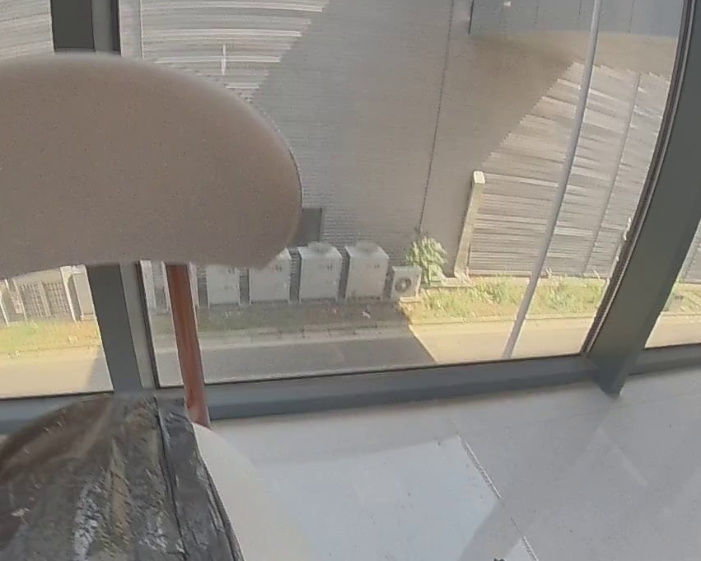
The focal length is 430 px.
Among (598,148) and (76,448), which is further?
(598,148)

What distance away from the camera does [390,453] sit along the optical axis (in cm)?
98.7

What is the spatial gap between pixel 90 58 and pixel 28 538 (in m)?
0.361

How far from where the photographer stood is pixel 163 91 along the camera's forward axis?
293mm

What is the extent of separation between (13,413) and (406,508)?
98.3 cm

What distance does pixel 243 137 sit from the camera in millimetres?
319

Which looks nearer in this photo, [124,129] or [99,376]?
[124,129]

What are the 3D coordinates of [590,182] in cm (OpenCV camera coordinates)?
(66.8, -28.8, 115.6)

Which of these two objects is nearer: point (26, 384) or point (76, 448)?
point (76, 448)

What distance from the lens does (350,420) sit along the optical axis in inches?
42.12

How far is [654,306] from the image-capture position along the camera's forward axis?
1.220 m

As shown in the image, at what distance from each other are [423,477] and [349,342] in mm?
391

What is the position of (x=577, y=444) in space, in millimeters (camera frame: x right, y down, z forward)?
(656, 433, 1105)

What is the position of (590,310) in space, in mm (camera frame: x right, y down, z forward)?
(809, 75, 1384)

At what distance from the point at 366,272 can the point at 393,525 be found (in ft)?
1.915

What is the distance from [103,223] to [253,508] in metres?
0.283

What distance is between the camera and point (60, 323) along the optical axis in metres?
0.838

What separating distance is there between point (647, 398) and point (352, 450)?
3.698 ft

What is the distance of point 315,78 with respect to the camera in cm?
83.2

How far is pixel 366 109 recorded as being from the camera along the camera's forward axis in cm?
89.2

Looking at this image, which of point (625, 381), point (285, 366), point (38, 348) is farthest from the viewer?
point (625, 381)

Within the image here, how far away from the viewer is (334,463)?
93.3cm

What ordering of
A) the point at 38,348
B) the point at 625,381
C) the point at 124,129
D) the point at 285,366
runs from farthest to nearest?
the point at 625,381
the point at 285,366
the point at 38,348
the point at 124,129
